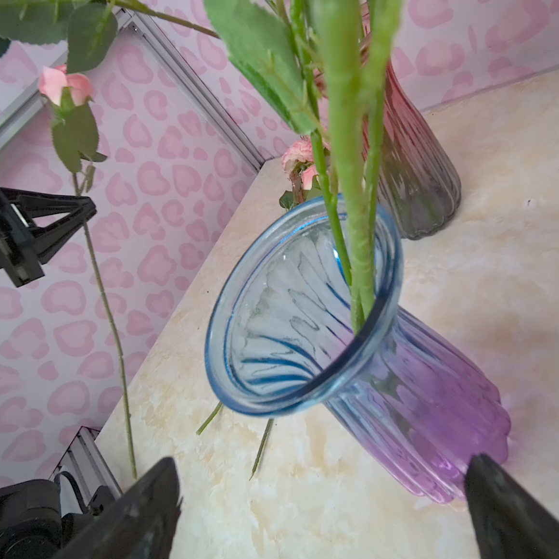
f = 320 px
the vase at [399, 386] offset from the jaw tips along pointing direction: 58 mm
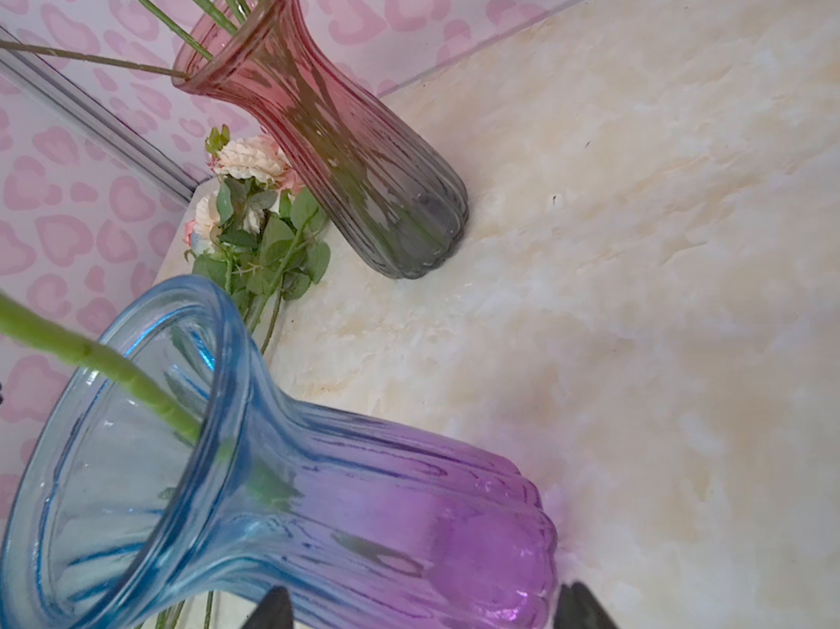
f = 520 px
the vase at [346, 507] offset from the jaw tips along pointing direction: 67 mm
